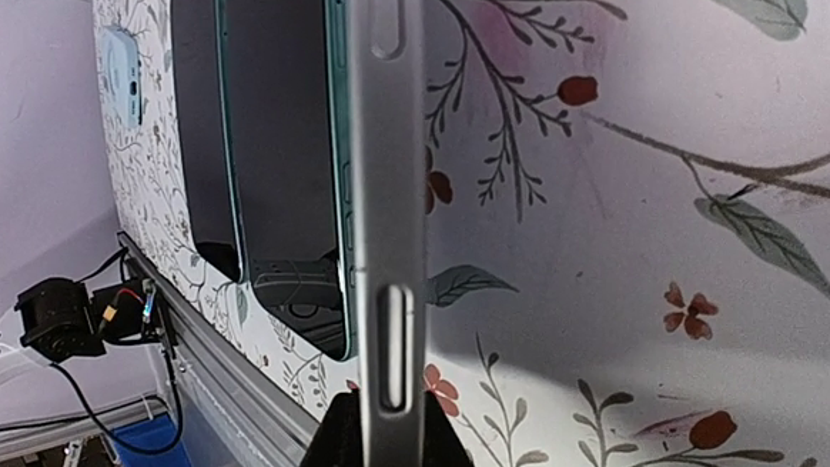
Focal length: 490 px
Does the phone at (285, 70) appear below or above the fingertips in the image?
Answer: Above
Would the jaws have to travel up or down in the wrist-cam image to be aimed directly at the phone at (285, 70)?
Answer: Up
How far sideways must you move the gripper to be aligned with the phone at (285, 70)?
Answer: Left by 29 mm
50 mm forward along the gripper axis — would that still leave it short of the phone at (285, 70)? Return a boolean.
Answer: True
